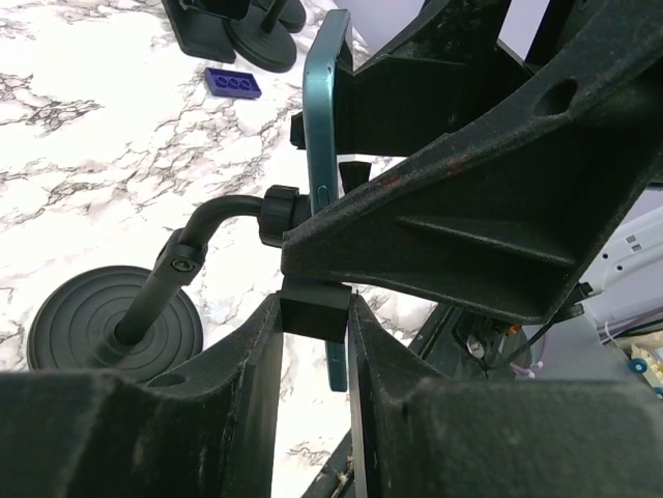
If a person looks straight into the lens, is the phone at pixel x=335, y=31 on their right side relative to the blue brick at pixel x=224, y=83?
Answer:
no
If the phone and the blue brick at pixel x=224, y=83 were packed into a tray keeping their left-to-right order from the photo, which end would the blue brick at pixel x=224, y=83 go in, right or left?
Answer:
left
